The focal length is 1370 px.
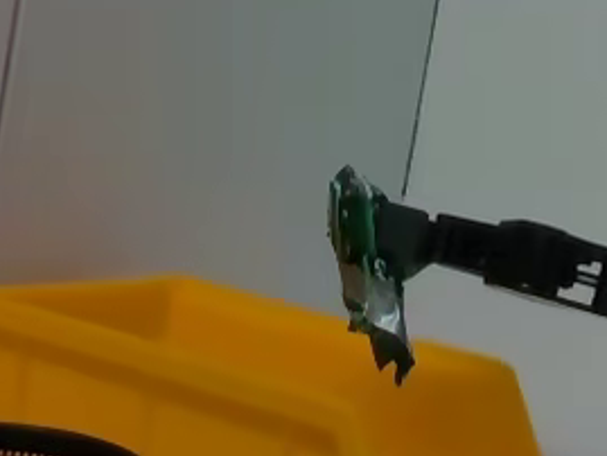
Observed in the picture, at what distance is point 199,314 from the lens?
0.660 metres

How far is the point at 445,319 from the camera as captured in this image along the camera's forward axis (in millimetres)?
925

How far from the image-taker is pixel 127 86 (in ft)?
2.131

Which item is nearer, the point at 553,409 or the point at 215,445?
the point at 215,445

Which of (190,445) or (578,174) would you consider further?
(578,174)

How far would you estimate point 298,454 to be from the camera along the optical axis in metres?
0.487

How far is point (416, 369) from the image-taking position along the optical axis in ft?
1.971

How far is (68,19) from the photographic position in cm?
60.5

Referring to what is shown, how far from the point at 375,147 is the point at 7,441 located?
474 millimetres

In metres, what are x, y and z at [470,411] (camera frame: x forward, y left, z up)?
(0.589, -0.071, -0.078)

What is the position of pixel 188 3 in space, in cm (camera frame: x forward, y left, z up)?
(67.7, 5.7, 11.1)

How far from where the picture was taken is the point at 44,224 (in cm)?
62.3

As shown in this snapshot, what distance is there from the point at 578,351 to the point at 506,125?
154 mm

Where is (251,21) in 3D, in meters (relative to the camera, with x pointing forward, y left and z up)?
(0.727, 0.028, 0.110)

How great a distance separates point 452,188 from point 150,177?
0.295m

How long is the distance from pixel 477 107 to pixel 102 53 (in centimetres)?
34.6

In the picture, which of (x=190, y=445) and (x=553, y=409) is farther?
(x=553, y=409)

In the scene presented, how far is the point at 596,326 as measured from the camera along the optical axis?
88.0 cm

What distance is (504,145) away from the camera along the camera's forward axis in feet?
2.957

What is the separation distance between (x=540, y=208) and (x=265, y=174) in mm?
214

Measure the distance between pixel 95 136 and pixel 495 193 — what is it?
0.348 metres
